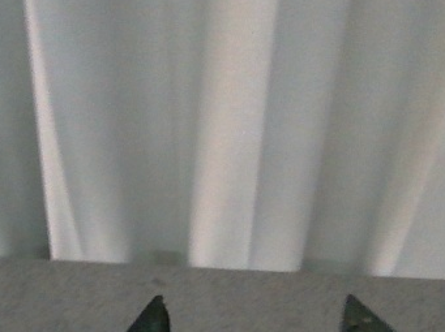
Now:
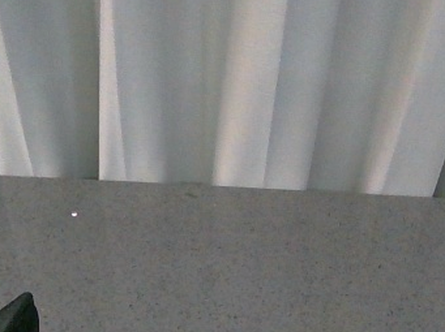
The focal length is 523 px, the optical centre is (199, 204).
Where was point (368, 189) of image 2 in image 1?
[375, 272]
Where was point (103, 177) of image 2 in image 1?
[56, 258]
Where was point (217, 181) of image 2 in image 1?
[192, 263]
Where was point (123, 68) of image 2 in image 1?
[67, 139]
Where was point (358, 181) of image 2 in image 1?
[363, 263]
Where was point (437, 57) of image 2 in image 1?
out of view
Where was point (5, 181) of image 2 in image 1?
out of view
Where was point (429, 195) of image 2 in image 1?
out of view
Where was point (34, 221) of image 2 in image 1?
out of view
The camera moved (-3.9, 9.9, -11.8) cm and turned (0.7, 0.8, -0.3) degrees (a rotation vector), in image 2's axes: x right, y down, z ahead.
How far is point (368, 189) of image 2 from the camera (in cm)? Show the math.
Match in image 1: (375, 272)
Lens distortion: small
Without the rotation = (375, 272) rotated by (-0.7, -0.8, 0.3) degrees = (367, 279)
Disparity in y = 279 − 189 = 90 px
Pixels from centre = 279 − 204 = 75 px
Depth = (focal length × move down − pixels from centre × move ahead) / disparity = (523 × 9.9 − 75 × (-11.8)) / 90 = (5177.7 − (-885)) / 90 = 6062.7 / 90 = 67.4 cm
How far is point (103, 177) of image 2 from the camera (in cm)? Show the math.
Match in image 1: (56, 258)
Lens distortion: small
Without the rotation = (56, 258) rotated by (-0.7, -0.8, 0.3) degrees = (48, 264)
Disparity in y = 264 − 177 = 87 px
Pixels from centre = 264 − 204 = 60 px
Depth = (focal length × move down − pixels from centre × move ahead) / disparity = (523 × 9.9 − 60 × (-11.8)) / 87 = (5177.7 − (-708)) / 87 = 5885.7 / 87 = 67.7 cm
